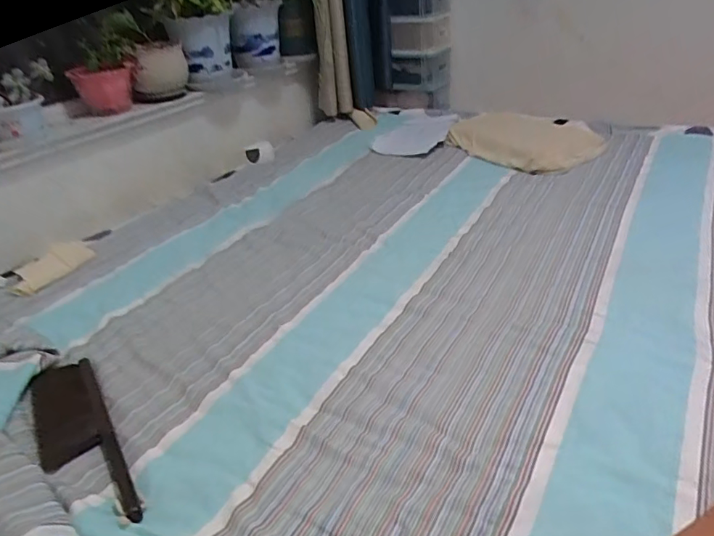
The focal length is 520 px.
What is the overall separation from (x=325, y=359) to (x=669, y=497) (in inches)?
19.59

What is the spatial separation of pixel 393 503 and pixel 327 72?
132.6cm

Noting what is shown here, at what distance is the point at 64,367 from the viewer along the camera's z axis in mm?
847

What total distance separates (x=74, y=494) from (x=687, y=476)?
0.741 metres

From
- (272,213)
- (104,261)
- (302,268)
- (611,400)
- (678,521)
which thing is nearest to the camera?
(678,521)

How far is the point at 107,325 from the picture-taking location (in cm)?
93.2

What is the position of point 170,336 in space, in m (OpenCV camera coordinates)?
(-0.326, 0.120, 0.905)

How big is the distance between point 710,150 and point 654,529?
1133mm

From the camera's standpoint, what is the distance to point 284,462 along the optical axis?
26.42 inches

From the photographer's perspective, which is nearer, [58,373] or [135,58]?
[58,373]

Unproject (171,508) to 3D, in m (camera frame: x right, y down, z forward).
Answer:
(-0.223, 0.288, 0.619)

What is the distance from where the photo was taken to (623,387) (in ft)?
2.419

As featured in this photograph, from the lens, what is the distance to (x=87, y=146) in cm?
138.1

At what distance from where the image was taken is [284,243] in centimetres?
120.2

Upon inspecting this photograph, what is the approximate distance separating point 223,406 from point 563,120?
137.0cm

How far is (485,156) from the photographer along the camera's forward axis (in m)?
1.551

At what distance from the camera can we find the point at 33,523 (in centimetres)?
57.9

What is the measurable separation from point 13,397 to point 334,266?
608 mm

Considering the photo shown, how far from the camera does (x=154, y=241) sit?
131.2cm

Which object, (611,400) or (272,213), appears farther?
(272,213)

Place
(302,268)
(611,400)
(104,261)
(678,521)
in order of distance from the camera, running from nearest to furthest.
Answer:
(678,521) → (611,400) → (302,268) → (104,261)

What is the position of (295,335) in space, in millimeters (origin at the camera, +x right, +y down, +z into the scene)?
(-107, 119, 901)
